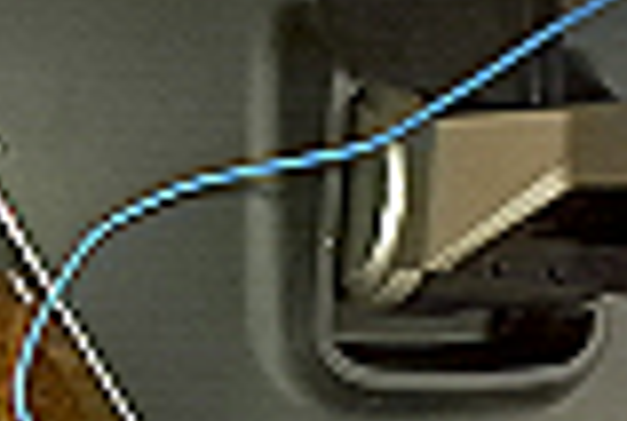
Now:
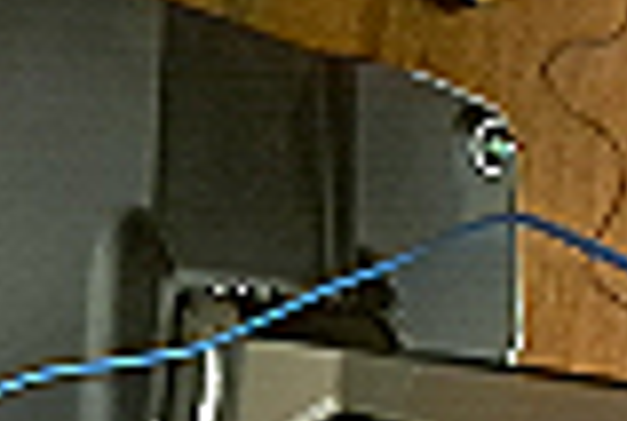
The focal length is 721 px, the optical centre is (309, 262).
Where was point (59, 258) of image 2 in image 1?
[215, 54]
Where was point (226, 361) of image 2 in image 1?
[410, 153]
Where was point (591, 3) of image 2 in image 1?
out of view
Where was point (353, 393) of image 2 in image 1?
[585, 161]
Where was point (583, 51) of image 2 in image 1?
out of view
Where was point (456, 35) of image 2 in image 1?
out of view
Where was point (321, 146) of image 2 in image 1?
out of view
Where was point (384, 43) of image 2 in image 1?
out of view
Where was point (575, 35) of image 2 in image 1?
out of view
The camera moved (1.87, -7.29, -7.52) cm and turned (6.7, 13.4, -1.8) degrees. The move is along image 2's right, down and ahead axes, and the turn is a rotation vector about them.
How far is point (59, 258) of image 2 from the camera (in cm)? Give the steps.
Match in image 1: (215, 54)
Lens distortion: small
Without the rotation = (215, 54) rotated by (-6.7, -13.4, 1.8) degrees = (45, 128)
Shift in y = 128 - 258 = -130 px
Pixels from centre = 128 - 262 = -134 px
Depth = (focal length × move down - pixels from centre × move ahead) / shift = (721 × (-7.29) - (-134) × (-7.52)) / (-130) = (-5256.09 - 1007.68) / (-130) = -6263.77 / (-130) = 48.2 cm
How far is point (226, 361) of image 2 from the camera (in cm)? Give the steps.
Match in image 1: (410, 153)
Lens distortion: small
Without the rotation = (410, 153) rotated by (-6.7, -13.4, 1.8) degrees = (242, 239)
Shift in y = 239 - 361 = -122 px
Pixels from centre = 239 - 262 = -23 px
Depth = (focal length × move down - pixels from centre × move ahead) / shift = (721 × (-7.29) - (-23) × (-7.52)) / (-122) = (-5256.09 - 172.96) / (-122) = -5429.05 / (-122) = 44.5 cm
